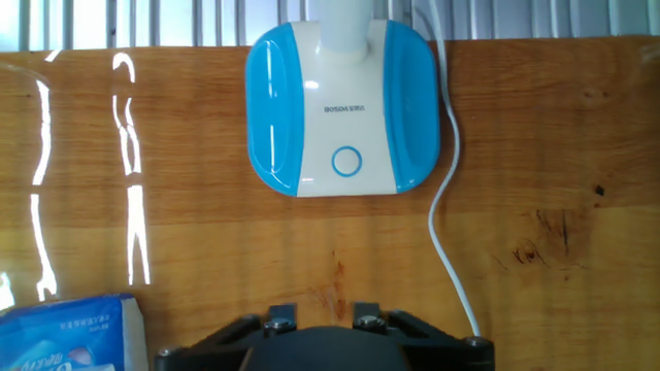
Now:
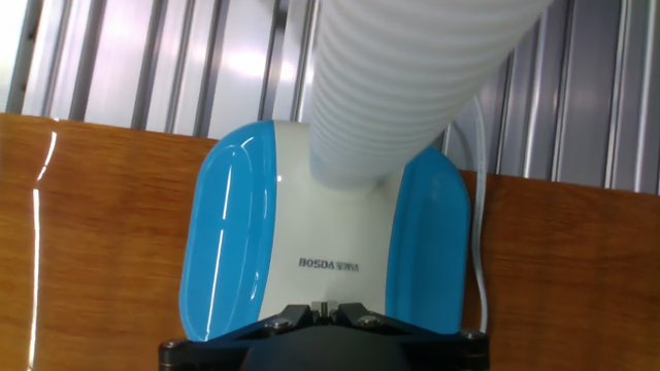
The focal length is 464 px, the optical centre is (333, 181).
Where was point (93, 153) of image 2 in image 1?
[170, 66]
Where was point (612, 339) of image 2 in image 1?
[551, 143]
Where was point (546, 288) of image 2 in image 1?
[499, 114]
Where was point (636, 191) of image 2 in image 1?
[555, 36]
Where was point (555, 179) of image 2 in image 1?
[496, 39]
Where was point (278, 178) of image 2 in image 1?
[301, 57]
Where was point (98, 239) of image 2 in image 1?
[184, 124]
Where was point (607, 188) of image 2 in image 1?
[534, 37]
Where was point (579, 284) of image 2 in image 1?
[522, 108]
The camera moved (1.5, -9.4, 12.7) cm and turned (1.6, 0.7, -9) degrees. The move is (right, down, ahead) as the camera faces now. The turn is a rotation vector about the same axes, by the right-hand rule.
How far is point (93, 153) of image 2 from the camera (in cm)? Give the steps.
Match in image 1: (170, 66)
Lens distortion: small
Corrected for the turn = (170, 66) rotated by (-1.6, -0.7, 9) degrees = (184, 55)
Parallax in y = 55 − 153 = -98 px
Pixels from centre = 55 − 181 = -126 px
Depth = (focal length × move down − pixels from centre × move ahead) ÷ parallax = (464 × (-9.4) − (-126) × 12.7) ÷ (-98) = (-4361.6 − (-1600.2)) ÷ (-98) = -2761.4 ÷ (-98) = 28.2 cm
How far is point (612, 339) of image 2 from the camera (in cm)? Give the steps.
Match in image 1: (551, 143)
Lens distortion: small
Corrected for the turn = (551, 143) rotated by (-1.6, -0.7, 9) degrees = (546, 190)
Parallax in y = 190 − 339 = -149 px
Pixels from centre = 190 − 181 = 9 px
Depth = (focal length × move down − pixels from centre × move ahead) ÷ parallax = (464 × (-9.4) − 9 × 12.7) ÷ (-149) = (-4361.6 − 114.3) ÷ (-149) = -4475.9 ÷ (-149) = 30.0 cm
